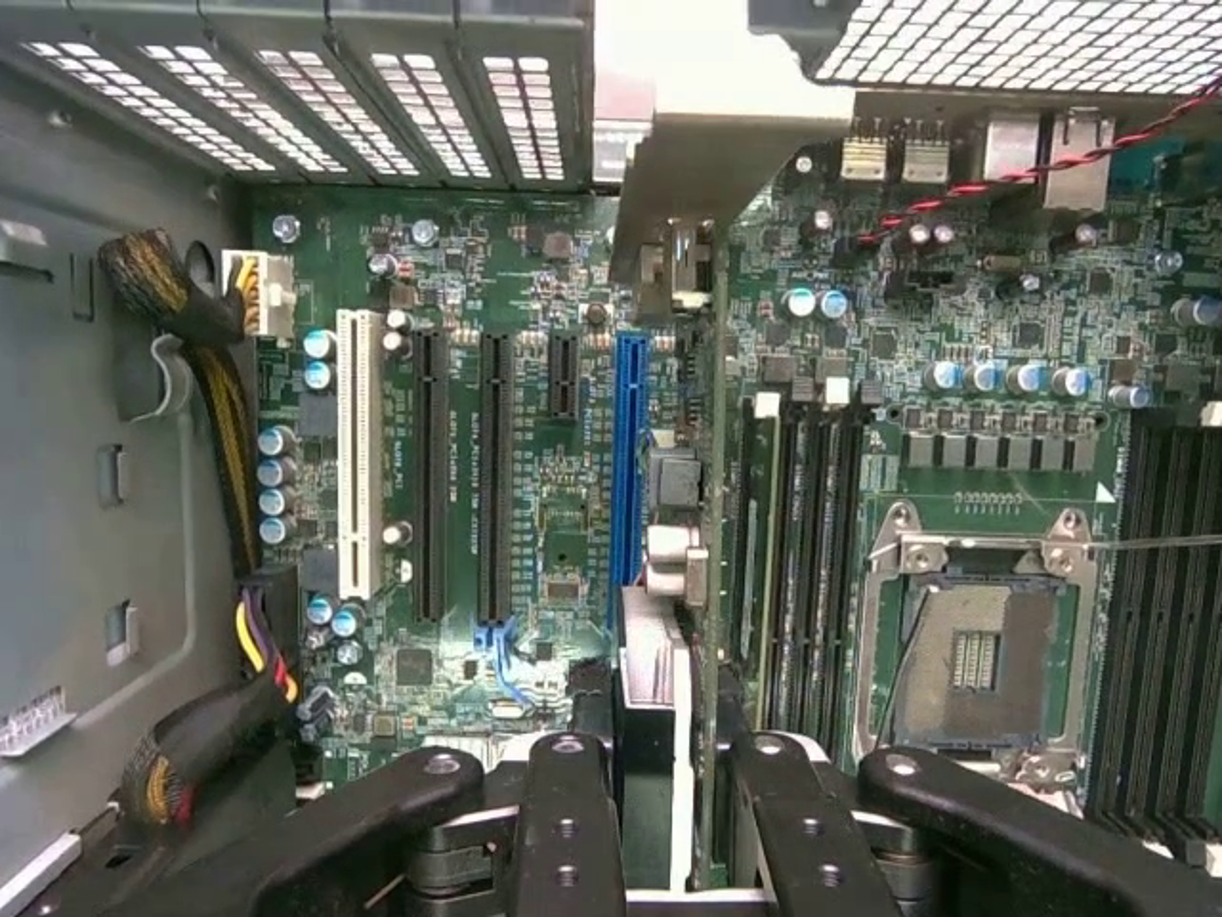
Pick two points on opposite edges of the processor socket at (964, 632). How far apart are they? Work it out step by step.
True size ≈ 7.8 cm
Edges: (857, 628), (1090, 638)
Apparent size = √((1090 - 857)² + (638 - 628)²) = 233 px
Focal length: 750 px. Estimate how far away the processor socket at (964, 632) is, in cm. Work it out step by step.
Distance = focal length · true size / apparent size = 750 · 7.8 / 233 = 25.1 cm
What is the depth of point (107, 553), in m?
0.17
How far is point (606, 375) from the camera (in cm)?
23.2
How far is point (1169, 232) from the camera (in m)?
0.23
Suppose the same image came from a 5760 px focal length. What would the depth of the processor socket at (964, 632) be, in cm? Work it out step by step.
Distance = focal length · true size / apparent size = 5760 · 7.8 / 233 = 192.8 cm
